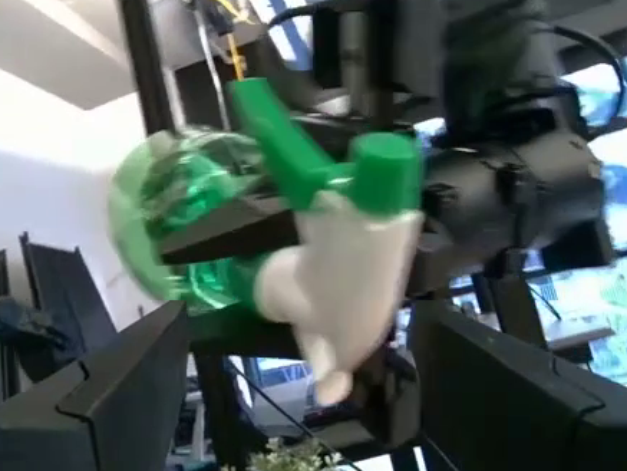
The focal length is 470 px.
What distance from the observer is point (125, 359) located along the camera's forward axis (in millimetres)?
71

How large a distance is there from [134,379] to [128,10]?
66.7cm

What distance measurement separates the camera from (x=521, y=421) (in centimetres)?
7.2

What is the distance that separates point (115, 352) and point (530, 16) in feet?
0.762

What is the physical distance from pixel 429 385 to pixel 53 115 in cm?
350.3

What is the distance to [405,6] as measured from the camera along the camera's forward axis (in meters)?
0.145

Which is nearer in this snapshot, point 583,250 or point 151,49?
point 583,250

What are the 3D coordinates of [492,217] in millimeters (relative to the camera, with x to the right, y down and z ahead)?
(72, -7, 196)

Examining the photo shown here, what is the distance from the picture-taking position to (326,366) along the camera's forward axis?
140 mm

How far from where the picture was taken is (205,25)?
2770 millimetres

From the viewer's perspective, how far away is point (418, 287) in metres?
0.181

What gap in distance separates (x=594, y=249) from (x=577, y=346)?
869 millimetres

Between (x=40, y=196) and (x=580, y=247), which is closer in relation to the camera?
(x=580, y=247)

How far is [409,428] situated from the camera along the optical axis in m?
0.202

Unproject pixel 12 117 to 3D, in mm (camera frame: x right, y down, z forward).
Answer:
(-1810, -713, 2602)

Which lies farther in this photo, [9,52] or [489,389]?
[9,52]

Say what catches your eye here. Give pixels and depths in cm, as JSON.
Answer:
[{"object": "green trigger", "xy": [382, 174], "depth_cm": 10.5}]

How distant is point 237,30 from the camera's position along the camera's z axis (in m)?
2.897
